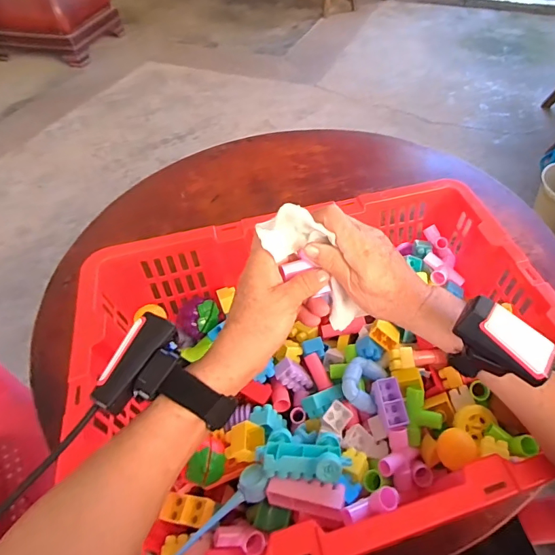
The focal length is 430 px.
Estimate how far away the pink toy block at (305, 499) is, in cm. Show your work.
Edge pixels: (265, 494), (344, 504)
Physical size ≈ 7.2 cm
Apparent size = √((344 − 265)² + (504 − 494)²) = 80 px
Depth = focal length × physical size ÷ apparent size = 430 × 7.2 ÷ 80 = 38.7 cm
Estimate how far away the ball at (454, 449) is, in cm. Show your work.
Edge pixels: (435, 449), (478, 449)
Physical size ≈ 4.3 cm
Apparent size = 478 − 435 = 43 px
Depth = focal length × physical size ÷ apparent size = 430 × 4.3 ÷ 43 = 43.0 cm
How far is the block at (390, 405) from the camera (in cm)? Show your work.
Edge pixels: (382, 378), (397, 430)
Physical size ≈ 5.9 cm
Apparent size = √((397 − 382)² + (430 − 378)²) = 54 px
Depth = focal length × physical size ÷ apparent size = 430 × 5.9 ÷ 54 = 47.0 cm
